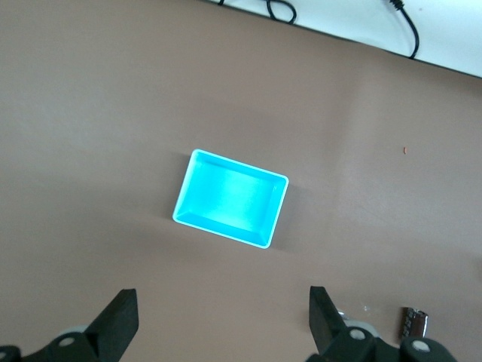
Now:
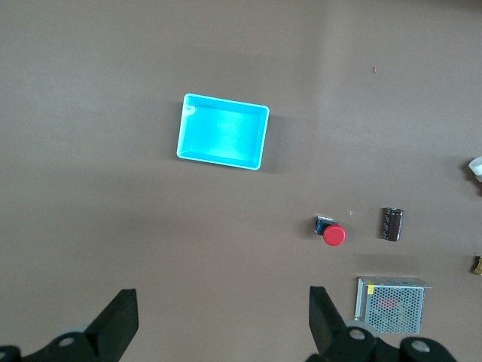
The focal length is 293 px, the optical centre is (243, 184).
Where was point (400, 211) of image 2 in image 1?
[424, 315]
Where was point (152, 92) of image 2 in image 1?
[156, 139]
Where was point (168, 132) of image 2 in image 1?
[166, 186]
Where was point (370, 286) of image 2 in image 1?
out of view
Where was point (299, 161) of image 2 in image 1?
[312, 239]
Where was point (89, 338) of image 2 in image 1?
on the gripper
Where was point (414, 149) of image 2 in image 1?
[443, 243]
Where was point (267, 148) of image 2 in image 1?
[278, 220]
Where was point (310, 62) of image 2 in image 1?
[336, 132]
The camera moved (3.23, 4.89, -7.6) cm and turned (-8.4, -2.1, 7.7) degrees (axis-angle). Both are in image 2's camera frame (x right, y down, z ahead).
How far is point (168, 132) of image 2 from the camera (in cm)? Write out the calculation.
Same point in image 1: (166, 186)
Lens distortion: small
With the camera's turn undone = (166, 186) rotated by (8.4, 2.1, -7.7) degrees = (175, 153)
Disparity in y = 153 - 132 = 21 px
Pixels from centre = 153 - 184 = -31 px
Depth = (focal length · move down - pixels from centre · move ahead) / disparity = (293 · 4.89 - (-31) · (-7.6)) / 21 = (1432.77 - 235.6) / 21 = 1197.17 / 21 = 57.0 cm
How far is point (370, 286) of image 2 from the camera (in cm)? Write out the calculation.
Same point in image 1: out of view, so can't triangulate
Estimated depth ≈ 56.1 cm
